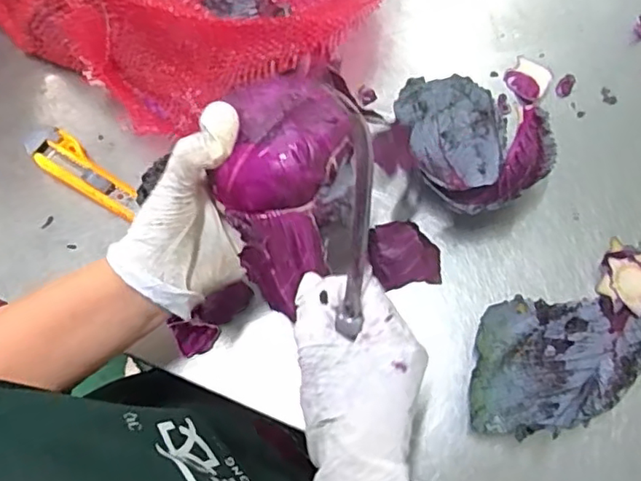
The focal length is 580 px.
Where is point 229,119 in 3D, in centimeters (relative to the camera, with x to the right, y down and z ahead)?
(-5.5, -7.3, 34.6)

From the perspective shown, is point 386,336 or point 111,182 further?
point 111,182

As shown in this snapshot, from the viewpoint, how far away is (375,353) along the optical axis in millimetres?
315

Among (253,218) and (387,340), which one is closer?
(387,340)

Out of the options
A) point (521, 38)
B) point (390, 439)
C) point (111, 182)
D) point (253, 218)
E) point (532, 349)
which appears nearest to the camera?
point (390, 439)

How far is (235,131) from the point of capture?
0.347m

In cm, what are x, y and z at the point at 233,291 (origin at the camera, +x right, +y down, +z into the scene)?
(-7.4, 4.3, 49.1)

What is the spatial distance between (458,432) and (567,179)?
0.242 meters

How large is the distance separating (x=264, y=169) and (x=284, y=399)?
0.293 meters

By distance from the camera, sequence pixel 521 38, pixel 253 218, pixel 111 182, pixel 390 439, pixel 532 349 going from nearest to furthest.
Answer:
pixel 390 439, pixel 253 218, pixel 532 349, pixel 111 182, pixel 521 38

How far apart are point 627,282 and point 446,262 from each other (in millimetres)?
140

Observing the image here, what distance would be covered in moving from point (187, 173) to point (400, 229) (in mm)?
204

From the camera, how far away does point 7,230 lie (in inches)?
20.59

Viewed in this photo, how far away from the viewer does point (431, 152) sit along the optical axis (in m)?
0.521

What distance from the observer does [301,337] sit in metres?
0.330

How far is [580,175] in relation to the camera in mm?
516

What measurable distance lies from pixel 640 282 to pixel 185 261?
13.52 inches

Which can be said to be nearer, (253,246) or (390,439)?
(390,439)

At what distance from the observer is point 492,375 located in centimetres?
43.9

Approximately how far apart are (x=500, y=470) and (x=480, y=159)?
259 mm

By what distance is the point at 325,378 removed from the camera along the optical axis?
31.4 centimetres

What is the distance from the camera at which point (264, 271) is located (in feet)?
1.171

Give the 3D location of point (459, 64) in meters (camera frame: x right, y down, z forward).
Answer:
(0.135, -0.170, 0.558)
